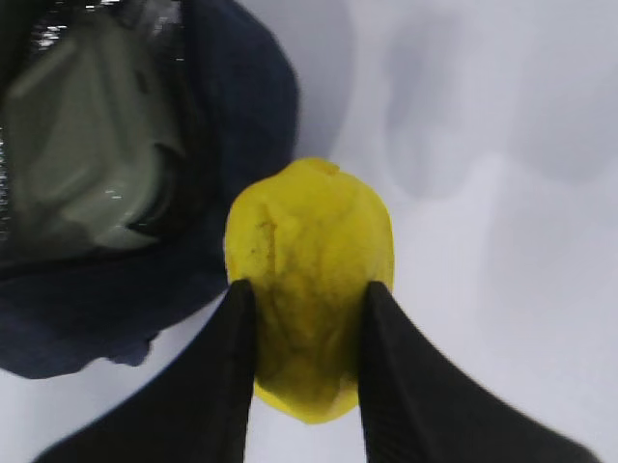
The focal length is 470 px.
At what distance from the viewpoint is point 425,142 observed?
22.5 centimetres

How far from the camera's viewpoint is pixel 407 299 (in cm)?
22.0

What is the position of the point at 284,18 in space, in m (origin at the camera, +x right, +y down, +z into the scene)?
(-0.015, -0.110, 0.269)

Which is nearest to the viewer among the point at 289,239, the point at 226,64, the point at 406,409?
the point at 406,409

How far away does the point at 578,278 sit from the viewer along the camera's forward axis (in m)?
0.192

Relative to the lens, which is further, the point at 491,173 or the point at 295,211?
the point at 491,173

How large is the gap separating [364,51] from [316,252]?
0.167m

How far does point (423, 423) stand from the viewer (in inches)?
2.49

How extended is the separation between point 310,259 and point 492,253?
0.127 m

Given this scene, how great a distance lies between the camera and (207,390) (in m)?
0.073

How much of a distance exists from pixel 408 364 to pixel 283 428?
0.606 ft

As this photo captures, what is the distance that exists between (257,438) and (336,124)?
169mm

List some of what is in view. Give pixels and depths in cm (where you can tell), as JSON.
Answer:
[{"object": "yellow lemon", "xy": [309, 232], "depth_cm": 10.9}, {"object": "lunch box", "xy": [87, 164]}]

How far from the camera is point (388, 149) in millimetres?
233

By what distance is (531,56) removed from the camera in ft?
0.687

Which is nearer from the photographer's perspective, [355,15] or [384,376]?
[384,376]

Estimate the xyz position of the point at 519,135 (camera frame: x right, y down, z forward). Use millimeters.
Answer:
(91, -34, 208)

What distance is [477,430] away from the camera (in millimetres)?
61
